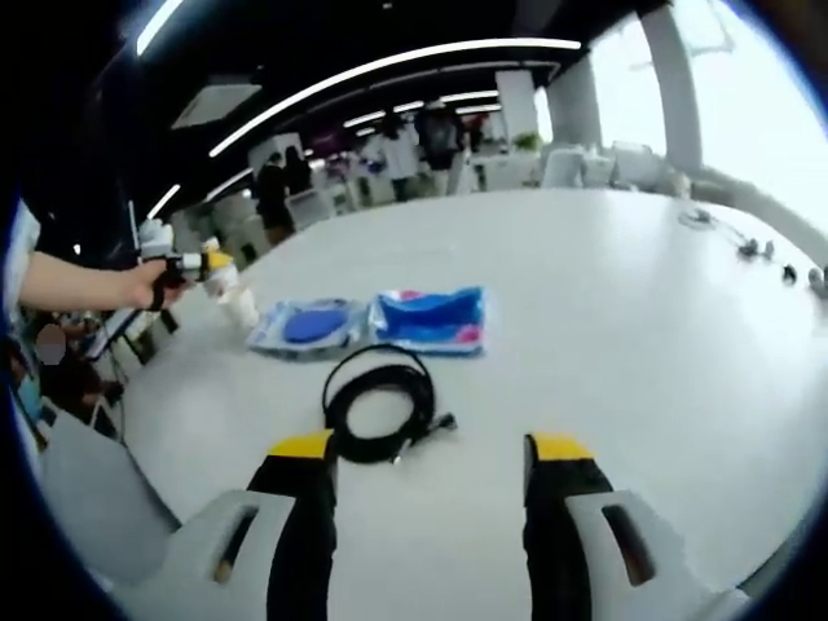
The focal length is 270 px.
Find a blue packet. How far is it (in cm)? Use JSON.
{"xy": [421, 322], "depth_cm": 31.2}
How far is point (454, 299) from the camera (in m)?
0.298
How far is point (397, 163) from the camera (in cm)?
255.6
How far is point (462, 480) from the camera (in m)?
0.167
